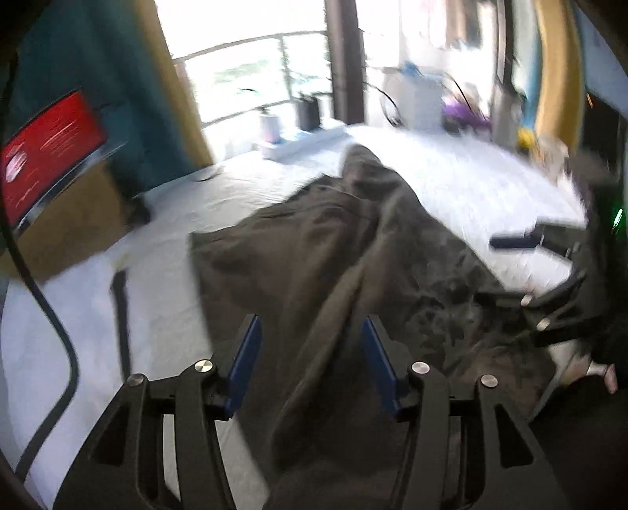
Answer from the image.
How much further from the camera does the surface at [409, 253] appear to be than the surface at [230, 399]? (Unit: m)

About 0.144 m

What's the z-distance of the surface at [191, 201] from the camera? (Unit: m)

About 0.343 m

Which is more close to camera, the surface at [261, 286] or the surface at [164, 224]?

The surface at [261, 286]

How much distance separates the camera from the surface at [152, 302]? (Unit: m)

About 0.219 m

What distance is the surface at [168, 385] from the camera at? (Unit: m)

About 0.067 m

